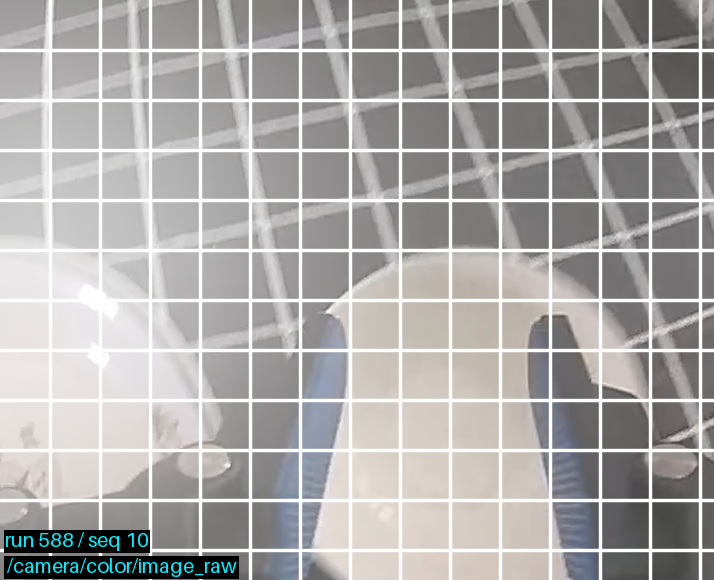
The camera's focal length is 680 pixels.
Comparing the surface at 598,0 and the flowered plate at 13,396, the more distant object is the surface at 598,0.
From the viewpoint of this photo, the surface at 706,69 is 12.3 inches away.
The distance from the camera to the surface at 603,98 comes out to 12.2 inches.
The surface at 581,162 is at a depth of 11.8 inches.
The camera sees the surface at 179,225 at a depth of 11.6 inches.
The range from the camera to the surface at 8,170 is 11.9 inches.
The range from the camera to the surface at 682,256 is 11.2 inches.
